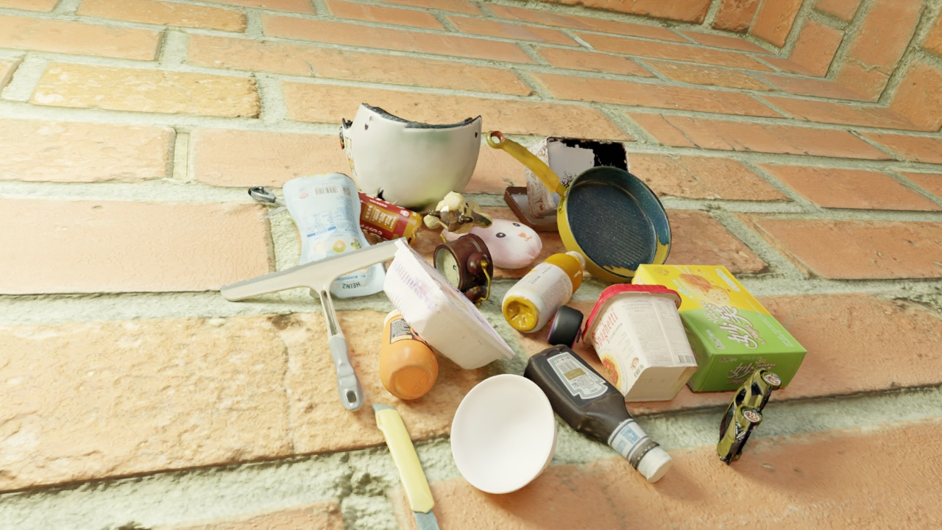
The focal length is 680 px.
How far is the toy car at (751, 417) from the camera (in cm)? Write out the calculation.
Endpoints: (767, 370), (720, 459)
Actual span ≈ 12.1 cm
Span in pixels = sqrt((767 - 720)^2 + (459 - 370)^2) = 101 px
Distance from the camera = focal length * actual span / span in pixels = 680 * 12.1 / 101 = 81.5 cm
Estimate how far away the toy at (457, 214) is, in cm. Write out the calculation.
Endpoints: (425, 214), (491, 225)
Actual span ≈ 10.1 cm
Span in pixels = sqrt((491 - 425)^2 + (225 - 214)^2) = 67 px
Distance from the camera = focal length * actual span / span in pixels = 680 * 10.1 / 67 = 102.5 cm
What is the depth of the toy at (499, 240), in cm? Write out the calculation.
Endpoints: (443, 229), (517, 269)
Actual span ≈ 13.3 cm
Span in pixels = sqrt((517 - 443)^2 + (269 - 229)^2) = 84 px
Distance from the camera = focal length * actual span / span in pixels = 680 * 13.3 / 84 = 107.7 cm
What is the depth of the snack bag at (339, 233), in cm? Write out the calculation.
Endpoints: (311, 175), (353, 297)
Actual span ≈ 17.9 cm
Span in pixels = sqrt((353 - 311)^2 + (297 - 175)^2) = 129 px
Distance from the camera = focal length * actual span / span in pixels = 680 * 17.9 / 129 = 94.4 cm
